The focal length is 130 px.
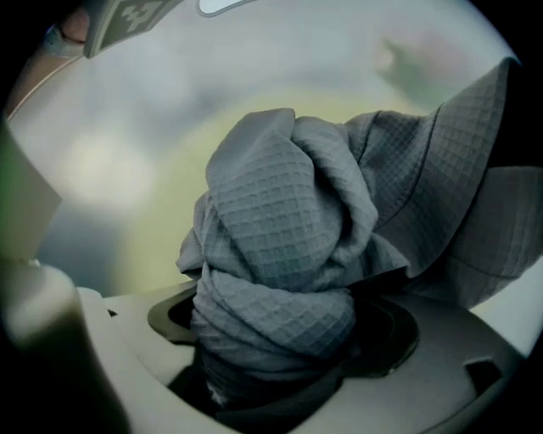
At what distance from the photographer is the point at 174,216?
278 millimetres

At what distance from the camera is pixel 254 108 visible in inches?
12.06

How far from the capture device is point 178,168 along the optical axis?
306 mm

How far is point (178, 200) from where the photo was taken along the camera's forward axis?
28.5 cm

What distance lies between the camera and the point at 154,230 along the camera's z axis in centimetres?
27.8

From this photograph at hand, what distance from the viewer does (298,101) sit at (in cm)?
28.7

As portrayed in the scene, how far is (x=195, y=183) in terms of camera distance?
287mm

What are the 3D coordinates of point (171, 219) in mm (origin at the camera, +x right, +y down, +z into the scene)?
(-258, 4, 278)

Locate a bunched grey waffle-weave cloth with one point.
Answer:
(279, 228)

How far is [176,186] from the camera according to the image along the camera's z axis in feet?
0.968

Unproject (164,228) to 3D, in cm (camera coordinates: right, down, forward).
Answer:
(-28.4, 2.8, 27.6)
